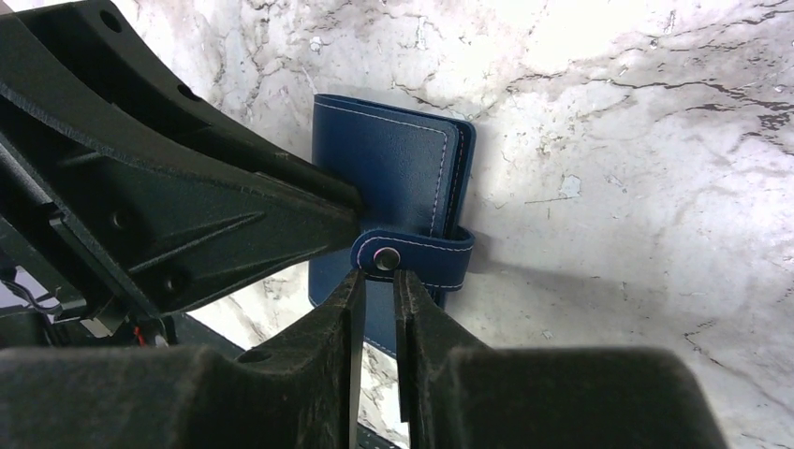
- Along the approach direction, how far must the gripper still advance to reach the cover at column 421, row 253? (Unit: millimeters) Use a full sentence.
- Measured along the approach axis, the fingertips are short of the cover at column 421, row 253 by 7 mm.
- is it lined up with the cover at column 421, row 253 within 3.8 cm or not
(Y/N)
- Y
